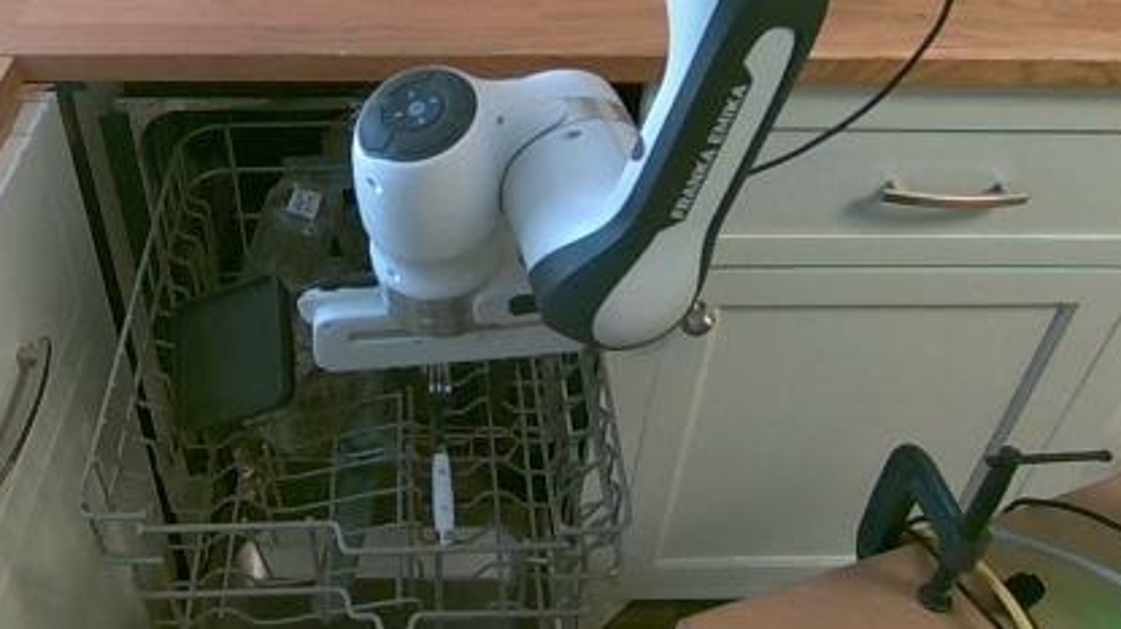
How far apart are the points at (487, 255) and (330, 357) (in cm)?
16.4
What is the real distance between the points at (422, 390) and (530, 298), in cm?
16.7
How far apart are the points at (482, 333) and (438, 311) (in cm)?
7.9
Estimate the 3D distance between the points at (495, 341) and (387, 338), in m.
0.076
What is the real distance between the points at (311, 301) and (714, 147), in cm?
31.6
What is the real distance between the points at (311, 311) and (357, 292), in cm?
3.5
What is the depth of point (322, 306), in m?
0.726
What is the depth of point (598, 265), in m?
0.559
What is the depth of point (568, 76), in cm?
64.1
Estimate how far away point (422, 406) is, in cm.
82.8
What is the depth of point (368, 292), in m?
0.725
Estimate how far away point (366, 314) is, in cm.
72.1
